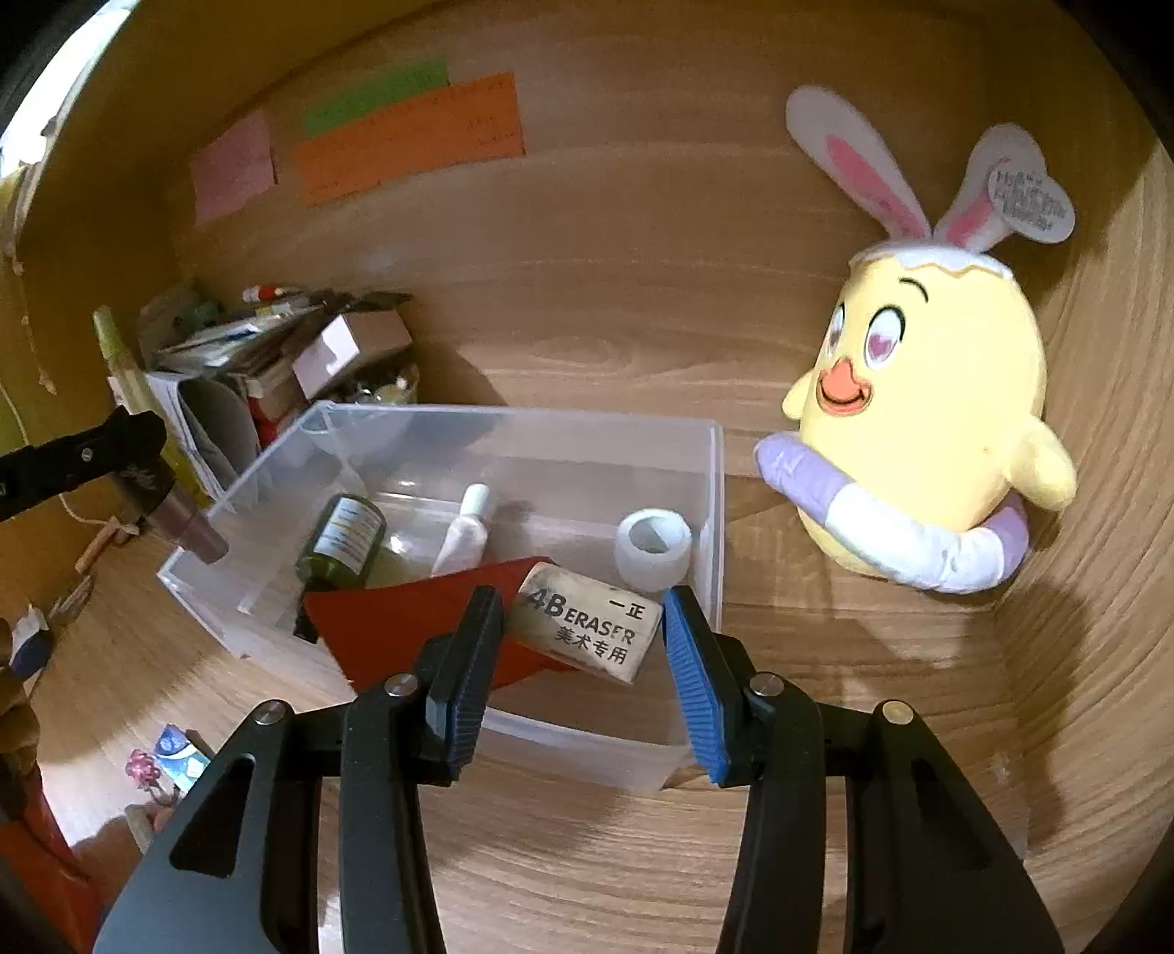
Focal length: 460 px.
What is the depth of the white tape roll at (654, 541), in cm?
23.0
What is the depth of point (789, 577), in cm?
22.8
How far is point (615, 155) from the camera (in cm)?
22.7
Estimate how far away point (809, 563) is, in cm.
23.3
